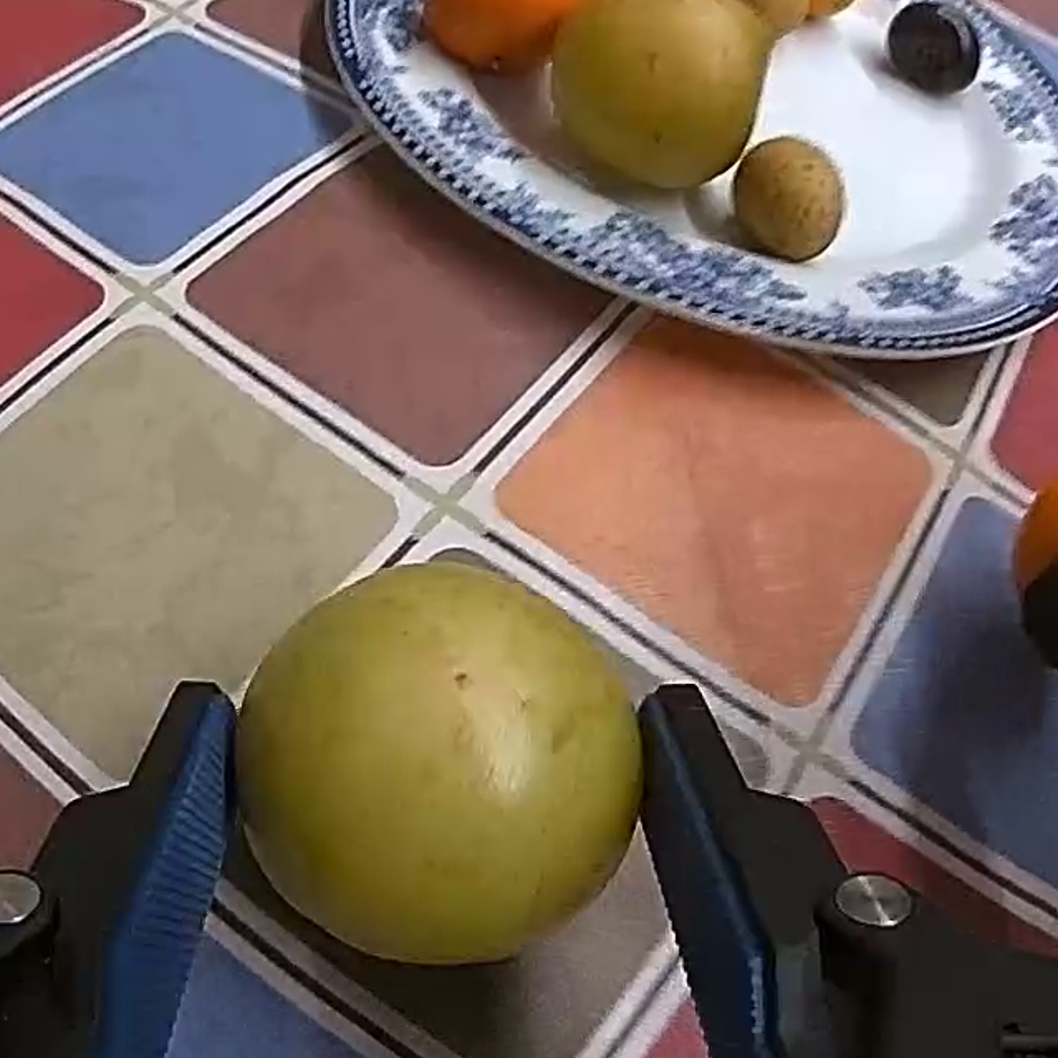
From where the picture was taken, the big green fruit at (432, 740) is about 95 mm away.
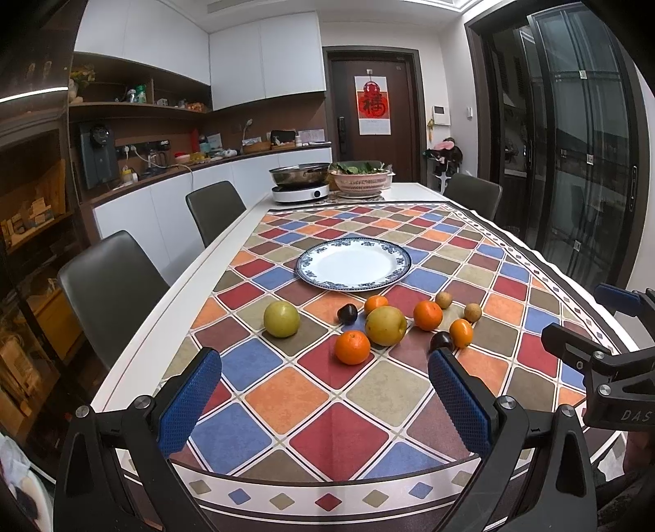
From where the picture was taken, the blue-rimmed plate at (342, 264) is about 489 mm away.
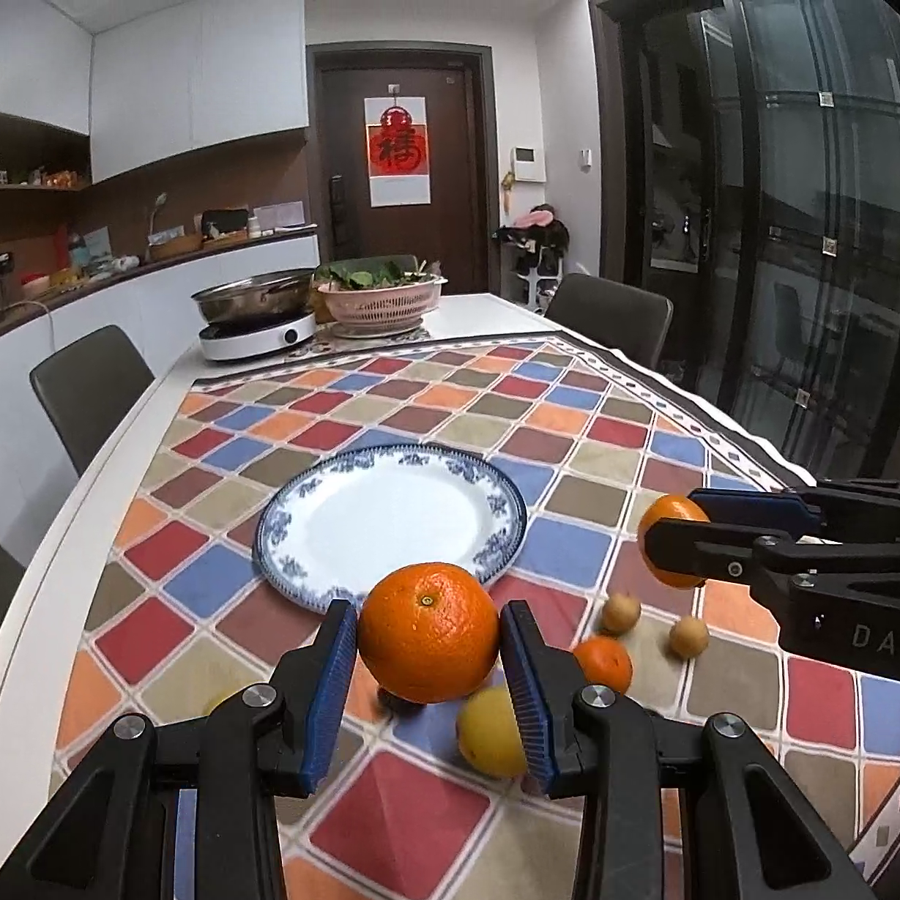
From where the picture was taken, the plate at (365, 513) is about 382 mm away.
